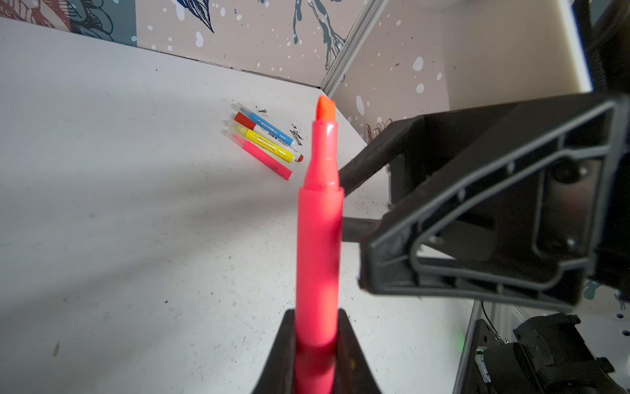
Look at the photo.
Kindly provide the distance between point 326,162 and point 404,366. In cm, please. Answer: About 34.5 centimeters
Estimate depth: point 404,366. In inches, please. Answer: About 11.7 inches
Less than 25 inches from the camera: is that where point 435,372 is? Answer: Yes
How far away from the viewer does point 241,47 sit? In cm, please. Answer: About 55.4 centimeters
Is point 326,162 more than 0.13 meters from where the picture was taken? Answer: No
